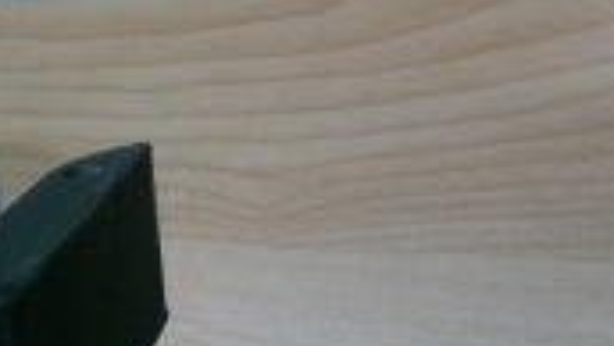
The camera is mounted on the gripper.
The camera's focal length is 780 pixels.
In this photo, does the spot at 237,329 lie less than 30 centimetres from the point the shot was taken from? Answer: Yes.
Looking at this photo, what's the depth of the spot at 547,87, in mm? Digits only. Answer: 175
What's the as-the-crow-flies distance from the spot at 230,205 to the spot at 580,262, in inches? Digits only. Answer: 3.2
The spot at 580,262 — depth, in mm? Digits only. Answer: 150
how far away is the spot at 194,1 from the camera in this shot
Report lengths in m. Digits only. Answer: 0.236
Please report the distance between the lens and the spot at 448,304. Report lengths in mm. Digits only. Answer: 155
